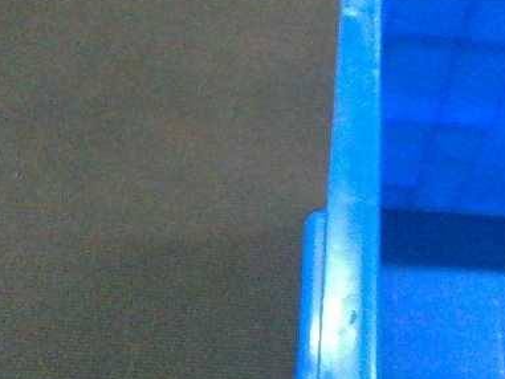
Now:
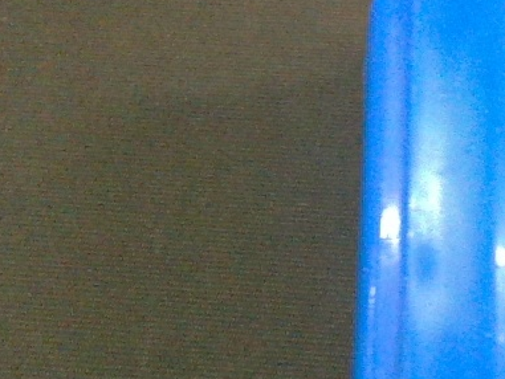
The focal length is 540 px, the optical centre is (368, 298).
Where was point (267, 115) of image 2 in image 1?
[226, 256]
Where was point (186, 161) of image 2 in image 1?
[158, 290]
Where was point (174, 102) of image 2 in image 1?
[151, 244]
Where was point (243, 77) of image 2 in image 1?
[208, 225]
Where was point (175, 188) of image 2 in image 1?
[148, 313]
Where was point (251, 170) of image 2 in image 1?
[212, 299]
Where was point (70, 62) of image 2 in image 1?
[66, 209]
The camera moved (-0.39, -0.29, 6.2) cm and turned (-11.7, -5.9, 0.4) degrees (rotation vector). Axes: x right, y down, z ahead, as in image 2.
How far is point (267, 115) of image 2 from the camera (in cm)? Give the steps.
In image 1: (226, 256)
Lens distortion: small
With the camera's turn undone = (226, 256) rotated by (11.7, 5.9, -0.4) degrees = (279, 145)
Parallax in y = 145 − 115 = 30 px
Pixels from centre = 145 − 298 = -153 px
Depth = (focal length × move down − pixels from centre × move ahead) / parallax = (540 × (-0.29) − (-153) × 6.2) / 30 = (-156.6 − (-948.6)) / 30 = 792 / 30 = 26.4 cm
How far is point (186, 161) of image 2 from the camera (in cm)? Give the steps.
In image 1: (158, 290)
Lens distortion: small
With the camera's turn undone = (158, 290) rotated by (11.7, 5.9, -0.4) degrees = (215, 181)
Parallax in x = 215 − 186 = 29 px
Pixels from centre = 215 − 368 = -153 px
Depth = (focal length × move right − pixels from centre × move ahead) / parallax = (540 × (-0.39) − (-153) × 6.2) / 29 = (-210.6 − (-948.6)) / 29 = 738 / 29 = 25.4 cm
